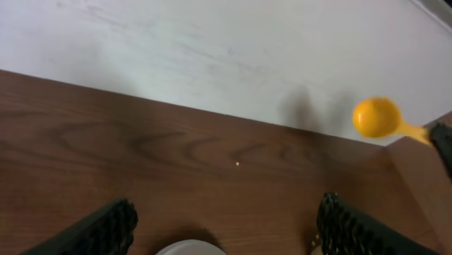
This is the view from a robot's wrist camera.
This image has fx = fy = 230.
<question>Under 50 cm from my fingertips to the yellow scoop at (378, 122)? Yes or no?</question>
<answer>Yes.</answer>
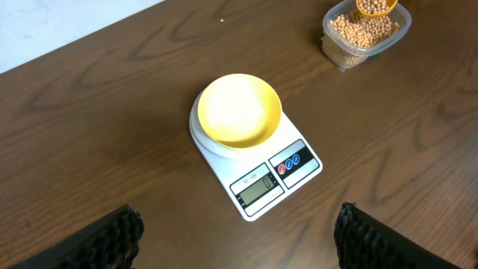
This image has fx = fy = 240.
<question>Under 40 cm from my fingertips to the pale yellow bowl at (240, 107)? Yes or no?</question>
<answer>Yes.</answer>
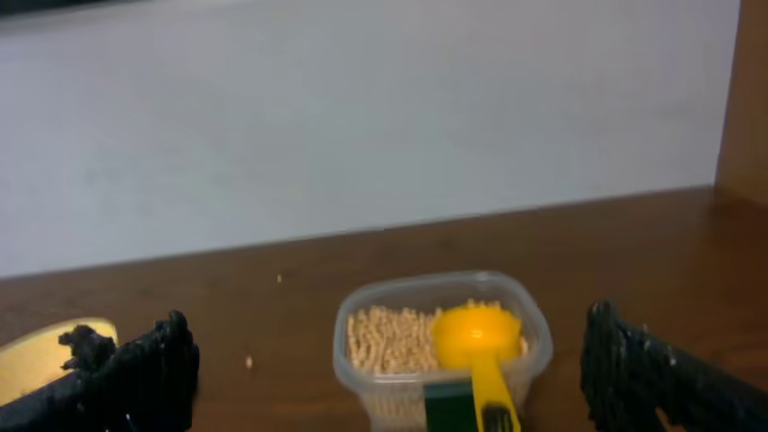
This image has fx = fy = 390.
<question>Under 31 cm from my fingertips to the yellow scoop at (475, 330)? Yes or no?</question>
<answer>Yes.</answer>
